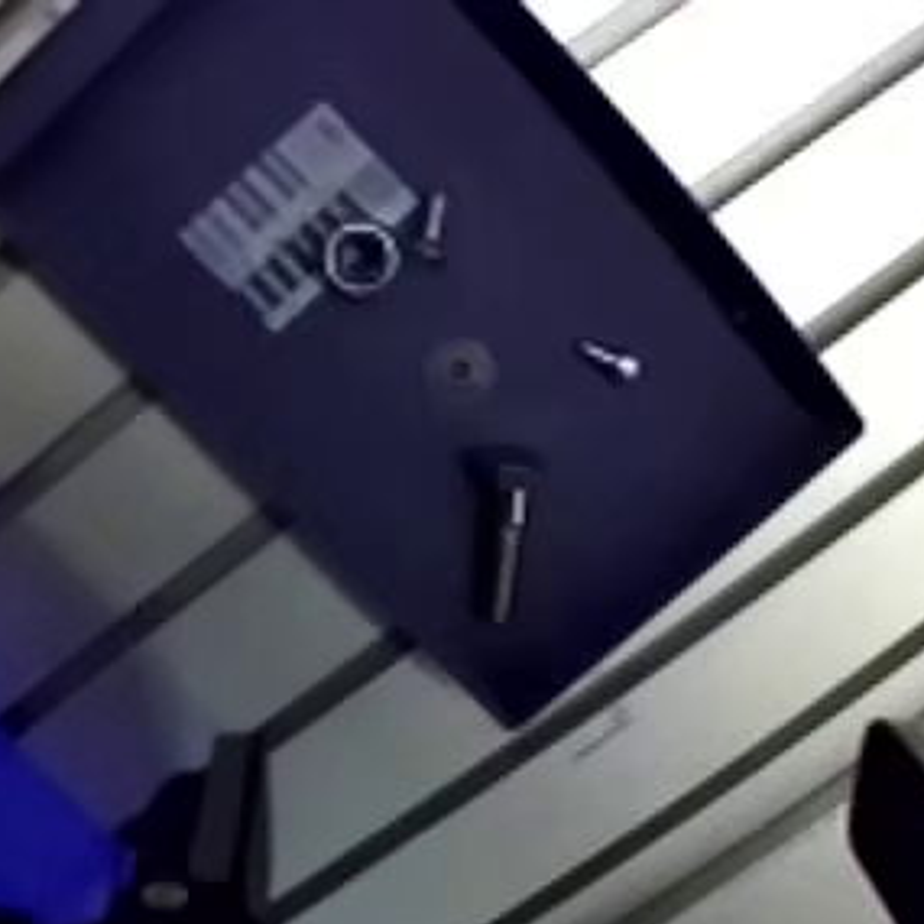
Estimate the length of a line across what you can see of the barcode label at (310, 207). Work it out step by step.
Real size ~ 5.0 cm
Edges: (227, 286), (371, 151)
Apparent size = sqrt((371 - 227)**2 + (286 - 151)**2) = 197 px
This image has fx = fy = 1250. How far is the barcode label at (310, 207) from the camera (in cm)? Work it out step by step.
Distance = focal length * real size / apparent size = 1250 * 5.0 / 197 = 31.7 cm
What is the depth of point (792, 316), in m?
0.318
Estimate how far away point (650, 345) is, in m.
0.315
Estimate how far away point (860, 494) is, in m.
0.342
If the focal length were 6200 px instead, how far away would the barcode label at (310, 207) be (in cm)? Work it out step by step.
Distance = focal length * real size / apparent size = 6200 * 5.0 / 197 = 157.4 cm
